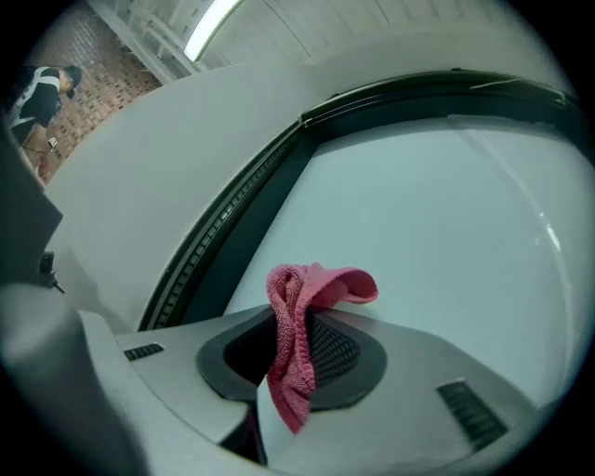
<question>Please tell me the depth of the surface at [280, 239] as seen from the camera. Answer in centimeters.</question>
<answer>around 22.8 cm</answer>
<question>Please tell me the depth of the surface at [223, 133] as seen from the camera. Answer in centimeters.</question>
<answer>around 26.1 cm</answer>
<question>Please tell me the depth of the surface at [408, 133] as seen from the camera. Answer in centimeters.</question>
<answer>around 21.4 cm</answer>
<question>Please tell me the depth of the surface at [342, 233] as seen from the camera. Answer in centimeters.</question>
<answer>around 17.1 cm</answer>
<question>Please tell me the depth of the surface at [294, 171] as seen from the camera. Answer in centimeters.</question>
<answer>around 31.7 cm</answer>
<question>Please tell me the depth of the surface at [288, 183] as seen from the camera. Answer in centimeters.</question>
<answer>around 30.4 cm</answer>
